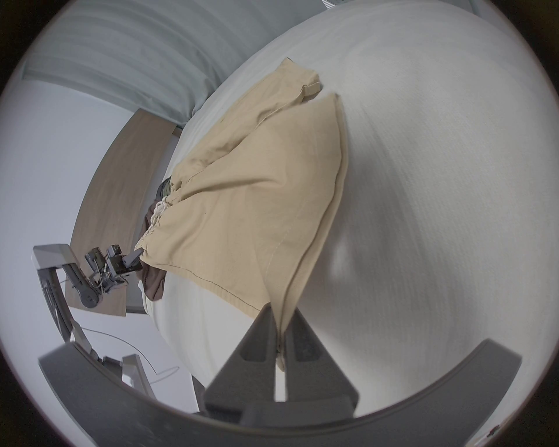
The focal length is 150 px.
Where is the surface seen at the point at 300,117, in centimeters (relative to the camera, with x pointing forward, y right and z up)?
(13.2, 2.2, 10.7)

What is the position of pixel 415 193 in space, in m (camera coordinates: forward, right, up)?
(0.076, 0.088, 0.020)

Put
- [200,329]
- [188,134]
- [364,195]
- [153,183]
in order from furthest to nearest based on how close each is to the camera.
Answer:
[153,183]
[188,134]
[200,329]
[364,195]

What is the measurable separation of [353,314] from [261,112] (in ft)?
0.784

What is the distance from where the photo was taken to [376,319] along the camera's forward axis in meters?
0.074

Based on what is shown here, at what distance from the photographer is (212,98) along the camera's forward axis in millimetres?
750

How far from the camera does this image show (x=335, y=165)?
4.25 inches

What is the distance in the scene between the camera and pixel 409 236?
7.5cm

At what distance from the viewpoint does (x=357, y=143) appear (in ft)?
0.358

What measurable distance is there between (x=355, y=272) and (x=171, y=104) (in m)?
1.569

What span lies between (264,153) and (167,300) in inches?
16.27

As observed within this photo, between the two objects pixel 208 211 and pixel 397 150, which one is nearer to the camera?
pixel 397 150

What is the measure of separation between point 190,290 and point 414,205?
0.316 meters

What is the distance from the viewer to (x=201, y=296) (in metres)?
0.203

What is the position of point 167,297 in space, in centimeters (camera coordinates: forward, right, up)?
(31.1, -28.7, -19.0)

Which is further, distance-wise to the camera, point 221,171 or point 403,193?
point 221,171

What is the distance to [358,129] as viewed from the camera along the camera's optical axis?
0.110 meters

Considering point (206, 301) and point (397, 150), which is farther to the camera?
point (206, 301)

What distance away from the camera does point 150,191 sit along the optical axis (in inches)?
32.30

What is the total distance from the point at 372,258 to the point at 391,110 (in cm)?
12.6

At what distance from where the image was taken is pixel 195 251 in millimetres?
212

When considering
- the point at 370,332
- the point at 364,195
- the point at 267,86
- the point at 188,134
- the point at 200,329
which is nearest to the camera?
the point at 370,332

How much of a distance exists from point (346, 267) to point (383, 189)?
0.196 feet
